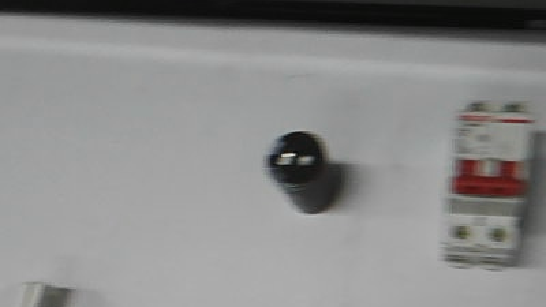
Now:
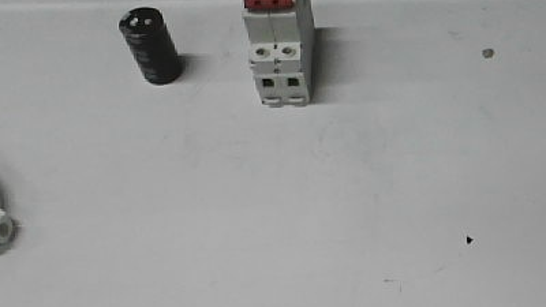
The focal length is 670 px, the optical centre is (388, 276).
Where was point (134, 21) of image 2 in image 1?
[288, 156]
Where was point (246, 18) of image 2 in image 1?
[449, 198]
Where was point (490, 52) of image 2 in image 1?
out of view
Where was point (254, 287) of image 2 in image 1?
out of view
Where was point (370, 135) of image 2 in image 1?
out of view
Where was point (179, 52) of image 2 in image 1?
[330, 155]
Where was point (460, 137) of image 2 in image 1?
out of view
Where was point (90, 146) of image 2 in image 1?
out of view
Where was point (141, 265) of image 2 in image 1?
out of view
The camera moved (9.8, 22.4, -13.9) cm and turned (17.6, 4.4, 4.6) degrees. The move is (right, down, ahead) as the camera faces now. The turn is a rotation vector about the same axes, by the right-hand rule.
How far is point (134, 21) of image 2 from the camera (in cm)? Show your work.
Match in image 1: (288, 156)
Lens distortion: small
Without the rotation = (288, 156) rotated by (-17.6, -4.4, -4.6) degrees = (234, 374)
Shift in y = 374 - 21 = 353 px
Pixels from centre = 374 - 276 = 98 px
Depth = (focal length × move down - pixels from centre × move ahead) / shift = (670 × 22.4 - 98 × (-13.9)) / 353 = (15008 - (-1362.2)) / 353 = 16370.2 / 353 = 46.4 cm
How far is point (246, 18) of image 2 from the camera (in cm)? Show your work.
Match in image 1: (449, 198)
Lens distortion: small
Without the rotation = (449, 198) rotated by (-17.6, -4.4, -4.6) degrees = (399, 403)
Shift in y = 403 - 18 = 385 px
Pixels from centre = 403 - 276 = 127 px
Depth = (focal length × move down - pixels from centre × move ahead) / shift = (670 × 22.4 - 127 × (-13.9)) / 385 = (15008 - (-1765.3)) / 385 = 16773.3 / 385 = 43.6 cm
